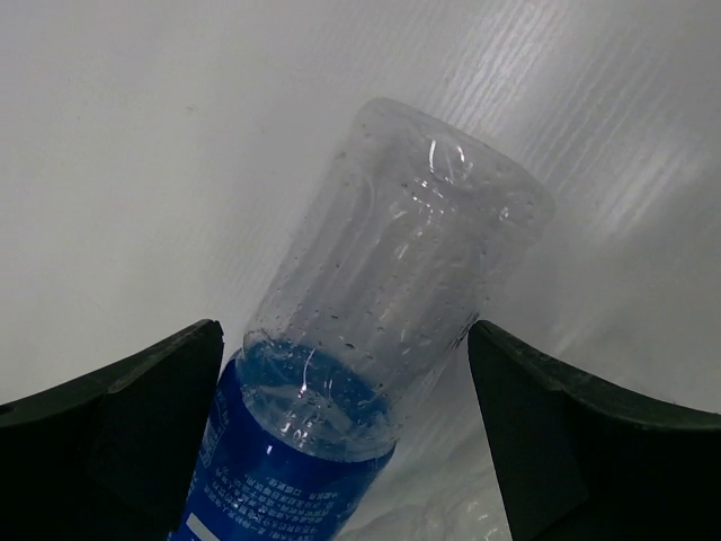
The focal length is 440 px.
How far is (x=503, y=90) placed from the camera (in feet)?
0.489

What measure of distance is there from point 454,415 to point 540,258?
0.221 ft

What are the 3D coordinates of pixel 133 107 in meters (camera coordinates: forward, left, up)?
(0.183, 0.097, 0.071)

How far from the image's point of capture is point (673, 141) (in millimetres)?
140

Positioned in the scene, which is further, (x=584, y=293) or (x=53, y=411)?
(x=584, y=293)

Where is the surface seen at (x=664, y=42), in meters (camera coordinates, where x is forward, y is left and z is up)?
(0.136, -0.094, 0.073)

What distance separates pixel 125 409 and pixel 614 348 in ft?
0.498

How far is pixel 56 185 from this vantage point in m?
0.199

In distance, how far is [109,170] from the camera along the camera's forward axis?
0.627 ft

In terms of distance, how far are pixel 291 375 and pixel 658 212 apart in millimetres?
129

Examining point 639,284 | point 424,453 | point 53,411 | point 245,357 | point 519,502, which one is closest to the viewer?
point 53,411

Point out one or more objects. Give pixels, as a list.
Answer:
- clear blue-labelled bottle (394,259)

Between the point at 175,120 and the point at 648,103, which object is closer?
the point at 648,103

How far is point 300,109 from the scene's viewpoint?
167 millimetres

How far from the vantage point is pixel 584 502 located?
0.072 metres

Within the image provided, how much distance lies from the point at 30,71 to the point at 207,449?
18.6 cm

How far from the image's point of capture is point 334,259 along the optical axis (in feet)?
0.542

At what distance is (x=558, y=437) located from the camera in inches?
3.17
